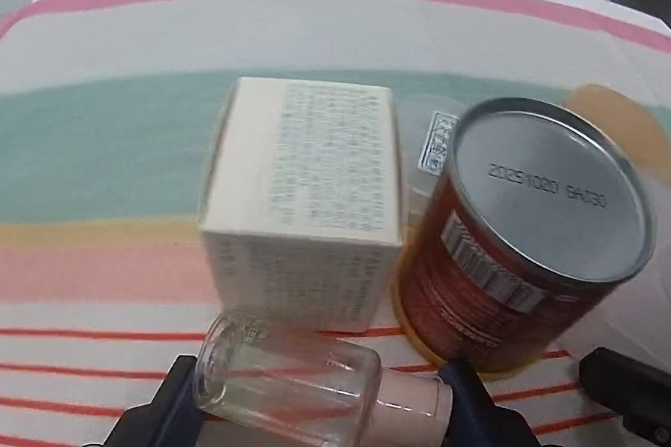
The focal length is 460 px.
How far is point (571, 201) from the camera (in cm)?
9.2
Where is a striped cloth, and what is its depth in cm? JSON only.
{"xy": [82, 132], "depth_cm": 17.5}
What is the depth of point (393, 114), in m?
0.113
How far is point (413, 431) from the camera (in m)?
0.101
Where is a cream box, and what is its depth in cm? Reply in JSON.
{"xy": [308, 193], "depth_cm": 9.8}
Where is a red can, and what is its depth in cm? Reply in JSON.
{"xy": [510, 283], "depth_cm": 8.9}
